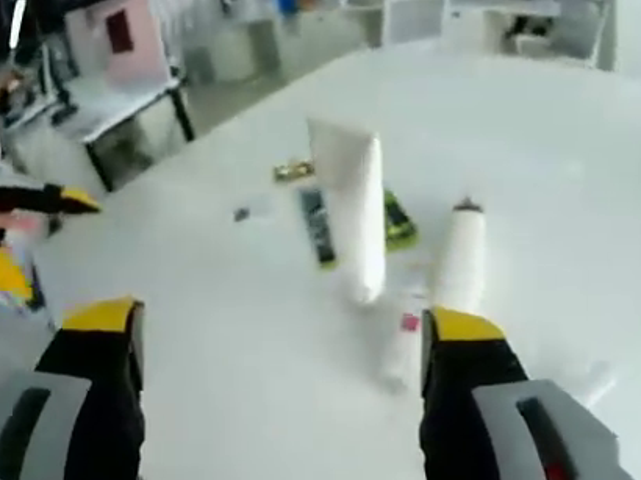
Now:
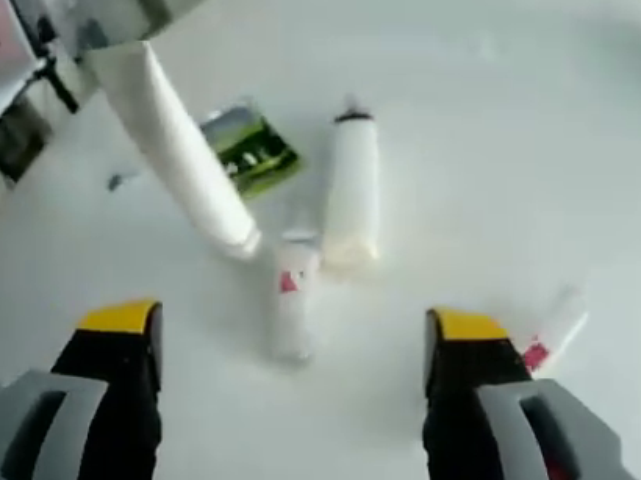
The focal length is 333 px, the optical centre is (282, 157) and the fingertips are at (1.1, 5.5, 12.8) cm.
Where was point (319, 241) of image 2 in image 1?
[431, 300]
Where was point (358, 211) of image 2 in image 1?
[467, 282]
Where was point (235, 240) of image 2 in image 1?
[372, 289]
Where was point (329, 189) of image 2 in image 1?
[442, 262]
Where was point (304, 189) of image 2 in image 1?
[420, 258]
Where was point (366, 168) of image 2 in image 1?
[474, 251]
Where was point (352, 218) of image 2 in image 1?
[462, 286]
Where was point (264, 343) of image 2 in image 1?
[375, 373]
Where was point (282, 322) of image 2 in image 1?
[396, 356]
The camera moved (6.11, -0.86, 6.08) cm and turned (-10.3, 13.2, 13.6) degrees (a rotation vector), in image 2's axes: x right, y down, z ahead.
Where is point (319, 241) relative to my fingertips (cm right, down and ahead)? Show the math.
Match in image 1: (431, 300)
Lens distortion: too large to triangulate
Depth by eye ~ 21.8 cm
Right of the camera = (x - centre x) * depth / focal length = (319 - 282) * 21.8 / 333 = 2.4 cm
Down from the camera = (y - centre y) * depth / focal length = (241 - 157) * 21.8 / 333 = 5.5 cm
From the fingertips = (right, down, depth) - fingertips = (2.4, 5.5, 21.8) - (1.1, 5.5, 12.8) = (1.3, 0.0, 9.0) cm
Between the fingers? no
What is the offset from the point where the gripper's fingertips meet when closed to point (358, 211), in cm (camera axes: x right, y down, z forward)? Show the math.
Match in image 1: (467, 282)
Lens distortion: too large to triangulate
Depth by eye ~ 21.3 cm
Right of the camera ~ 5.0 cm
Down from the camera ~ 3.6 cm
From the fingertips = (right, down, depth) - fingertips = (5.0, 3.6, 21.3) - (1.1, 5.5, 12.8) = (3.9, -1.9, 8.5) cm
Between the fingers? no
